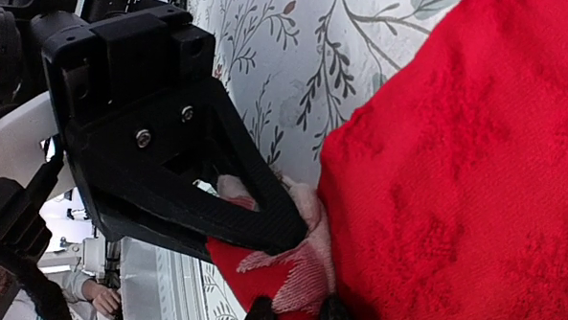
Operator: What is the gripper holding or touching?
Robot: Red and whitish fabric
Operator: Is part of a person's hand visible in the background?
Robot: Yes
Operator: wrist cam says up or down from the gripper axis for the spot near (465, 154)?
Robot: up
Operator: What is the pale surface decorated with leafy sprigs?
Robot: A botanical-patterned covering
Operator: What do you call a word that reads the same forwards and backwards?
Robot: A palindrome
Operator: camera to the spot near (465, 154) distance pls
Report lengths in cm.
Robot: around 6.7 centimetres
